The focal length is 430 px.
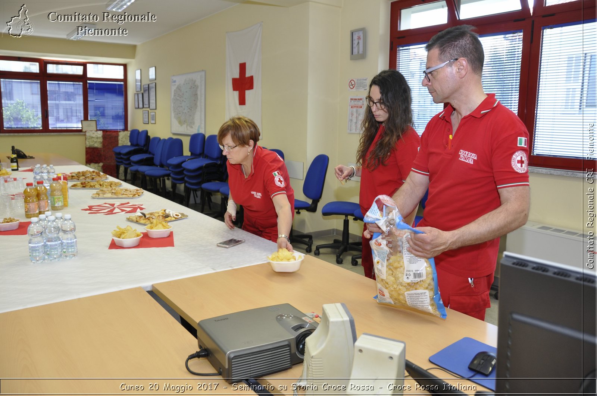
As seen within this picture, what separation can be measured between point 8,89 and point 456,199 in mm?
10514

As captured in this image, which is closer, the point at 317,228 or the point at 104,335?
the point at 104,335

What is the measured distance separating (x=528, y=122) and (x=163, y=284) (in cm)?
321

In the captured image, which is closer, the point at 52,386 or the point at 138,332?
the point at 52,386

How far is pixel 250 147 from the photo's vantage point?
2.37 meters

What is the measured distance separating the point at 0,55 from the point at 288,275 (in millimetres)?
10089

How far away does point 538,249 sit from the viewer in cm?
329

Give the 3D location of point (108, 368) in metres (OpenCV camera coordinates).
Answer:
(-0.49, 0.44, 1.11)

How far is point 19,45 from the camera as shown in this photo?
870cm

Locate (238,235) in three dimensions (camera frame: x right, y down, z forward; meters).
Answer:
(-0.34, 0.21, 2.45)

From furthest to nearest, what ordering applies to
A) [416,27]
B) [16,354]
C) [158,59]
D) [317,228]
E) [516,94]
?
[158,59], [317,228], [416,27], [516,94], [16,354]

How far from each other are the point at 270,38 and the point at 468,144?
4473mm

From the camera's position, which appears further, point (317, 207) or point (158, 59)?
point (158, 59)

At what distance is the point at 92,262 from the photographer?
1920mm

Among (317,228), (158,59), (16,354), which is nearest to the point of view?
(16,354)

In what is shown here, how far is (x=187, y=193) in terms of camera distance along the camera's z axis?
6.91m

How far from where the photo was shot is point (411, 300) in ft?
4.47

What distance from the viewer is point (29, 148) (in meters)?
9.45

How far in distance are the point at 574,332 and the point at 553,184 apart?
324 centimetres

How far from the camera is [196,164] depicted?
6023 mm

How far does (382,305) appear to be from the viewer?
1.51 meters

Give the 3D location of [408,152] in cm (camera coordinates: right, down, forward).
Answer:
(62, -26, 245)

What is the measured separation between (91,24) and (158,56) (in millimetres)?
1274
